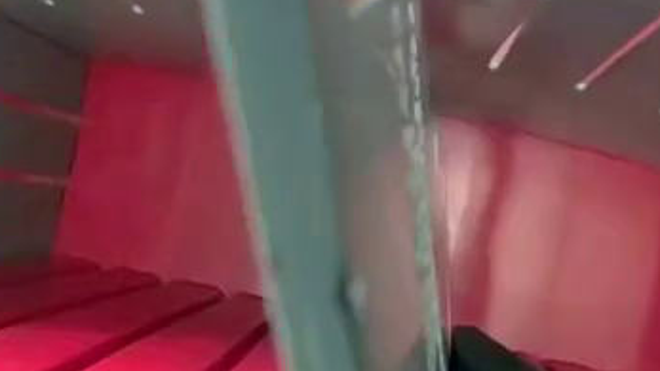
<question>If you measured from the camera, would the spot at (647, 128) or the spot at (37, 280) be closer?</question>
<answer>the spot at (647, 128)</answer>
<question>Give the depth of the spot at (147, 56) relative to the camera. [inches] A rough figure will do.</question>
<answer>10 inches</answer>
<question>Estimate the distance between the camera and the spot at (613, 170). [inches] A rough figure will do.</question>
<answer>9 inches</answer>
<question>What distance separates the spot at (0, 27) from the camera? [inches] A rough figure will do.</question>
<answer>9 inches</answer>
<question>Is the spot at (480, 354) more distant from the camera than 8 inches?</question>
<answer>no</answer>
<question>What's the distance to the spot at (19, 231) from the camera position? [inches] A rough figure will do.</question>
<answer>10 inches</answer>
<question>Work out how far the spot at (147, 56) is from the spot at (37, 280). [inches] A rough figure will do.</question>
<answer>4 inches</answer>
